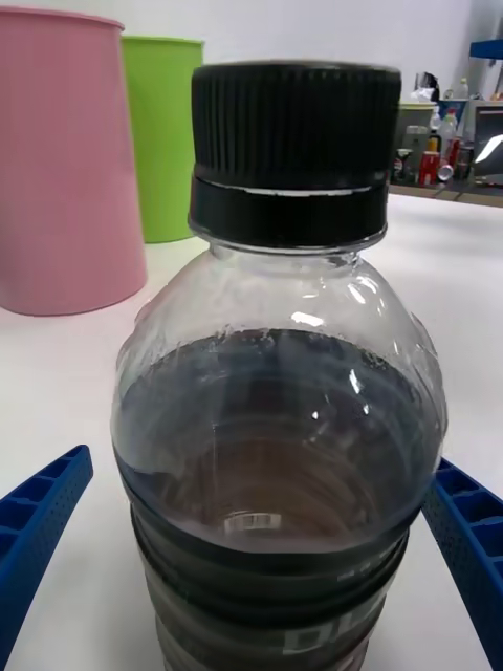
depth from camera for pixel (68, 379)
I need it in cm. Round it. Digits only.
29
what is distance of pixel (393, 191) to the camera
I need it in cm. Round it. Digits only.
144
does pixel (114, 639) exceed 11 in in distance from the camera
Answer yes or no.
No
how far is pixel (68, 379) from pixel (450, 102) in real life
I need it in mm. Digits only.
2368
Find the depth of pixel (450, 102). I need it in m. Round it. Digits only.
2.01
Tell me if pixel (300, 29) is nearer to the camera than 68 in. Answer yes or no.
Yes
